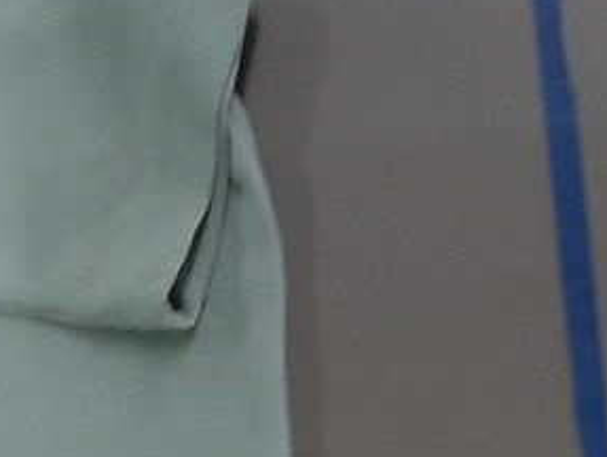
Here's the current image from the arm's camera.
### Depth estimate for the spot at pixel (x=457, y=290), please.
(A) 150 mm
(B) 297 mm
B

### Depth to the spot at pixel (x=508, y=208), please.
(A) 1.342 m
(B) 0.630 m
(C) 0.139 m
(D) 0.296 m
D

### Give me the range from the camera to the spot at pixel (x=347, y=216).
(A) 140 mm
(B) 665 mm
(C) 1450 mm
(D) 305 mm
D

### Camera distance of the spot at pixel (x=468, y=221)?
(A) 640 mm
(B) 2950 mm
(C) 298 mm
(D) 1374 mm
C

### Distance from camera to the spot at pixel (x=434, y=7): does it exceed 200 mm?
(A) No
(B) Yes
B

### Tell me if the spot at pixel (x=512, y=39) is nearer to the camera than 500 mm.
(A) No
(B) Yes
B

